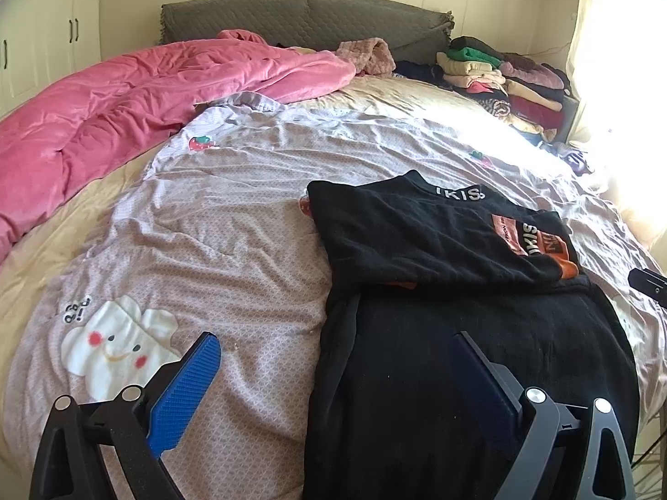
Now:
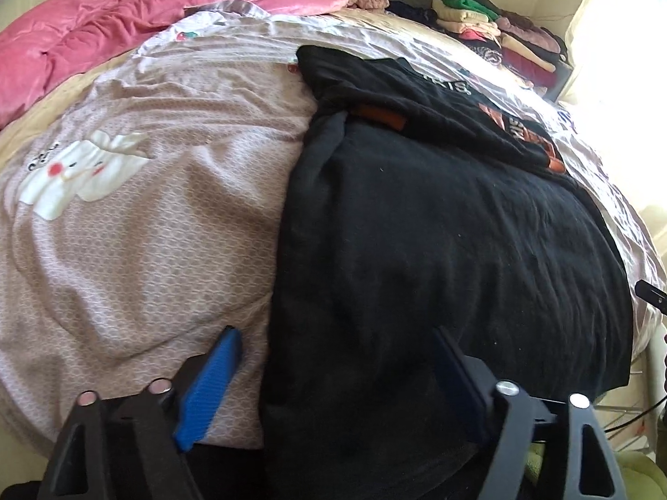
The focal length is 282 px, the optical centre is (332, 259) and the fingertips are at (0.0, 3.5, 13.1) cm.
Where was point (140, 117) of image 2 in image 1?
[165, 286]
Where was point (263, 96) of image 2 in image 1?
[279, 264]
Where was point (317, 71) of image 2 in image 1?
[329, 230]
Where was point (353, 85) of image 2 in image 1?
[364, 251]
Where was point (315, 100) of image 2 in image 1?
[328, 265]
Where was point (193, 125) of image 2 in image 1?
[218, 320]
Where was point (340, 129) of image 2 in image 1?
[352, 331]
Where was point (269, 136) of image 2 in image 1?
[289, 334]
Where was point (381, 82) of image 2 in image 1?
[392, 230]
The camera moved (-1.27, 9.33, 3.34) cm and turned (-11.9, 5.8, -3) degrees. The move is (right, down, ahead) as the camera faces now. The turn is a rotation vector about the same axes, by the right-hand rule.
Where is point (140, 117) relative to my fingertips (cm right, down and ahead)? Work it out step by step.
In image 1: (165, 286)
Lens distortion: too large to triangulate
Estimated depth ~ 17.8 cm
Right of the camera ~ -16.5 cm
Down from the camera ~ -12.2 cm
From the fingertips = (right, down, depth) - fingertips = (-16.5, -12.2, 17.8) - (0.0, 3.5, 13.1) = (-16.5, -15.7, 4.7) cm
Would closing now pinch that exact spot? no
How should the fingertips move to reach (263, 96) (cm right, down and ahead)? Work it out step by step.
In image 1: (279, 264)
Lens distortion: too large to triangulate
Estimated depth ~ 21.7 cm
Right of the camera ~ -6.1 cm
Down from the camera ~ -14.6 cm
From the fingertips = (right, down, depth) - fingertips = (-6.1, -14.6, 21.7) - (0.0, 3.5, 13.1) = (-6.1, -18.1, 8.6) cm
Would closing now pinch that exact spot? no
